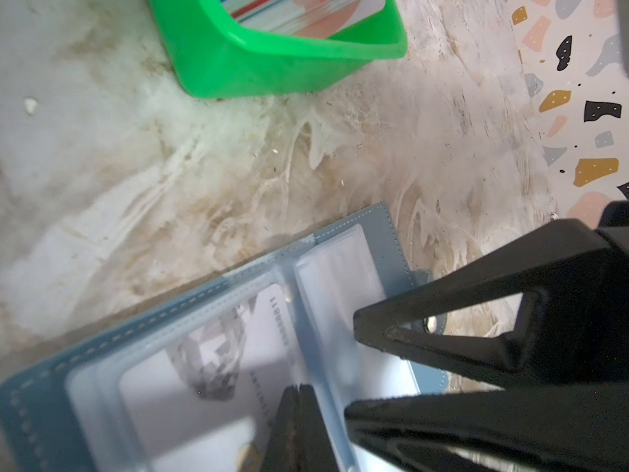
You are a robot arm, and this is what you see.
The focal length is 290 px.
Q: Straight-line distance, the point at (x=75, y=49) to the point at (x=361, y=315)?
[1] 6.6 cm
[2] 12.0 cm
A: 2
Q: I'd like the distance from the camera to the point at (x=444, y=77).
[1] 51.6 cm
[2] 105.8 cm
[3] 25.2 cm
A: 3
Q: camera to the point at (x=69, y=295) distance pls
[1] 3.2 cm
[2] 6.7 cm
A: 2
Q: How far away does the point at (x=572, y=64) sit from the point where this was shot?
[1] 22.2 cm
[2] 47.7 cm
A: 2
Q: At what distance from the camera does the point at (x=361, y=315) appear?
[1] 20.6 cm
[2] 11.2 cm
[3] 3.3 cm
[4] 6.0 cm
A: 2
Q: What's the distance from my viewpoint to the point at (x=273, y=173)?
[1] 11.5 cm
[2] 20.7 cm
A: 1
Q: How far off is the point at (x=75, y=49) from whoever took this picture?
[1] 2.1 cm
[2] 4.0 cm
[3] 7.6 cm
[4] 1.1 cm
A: 3
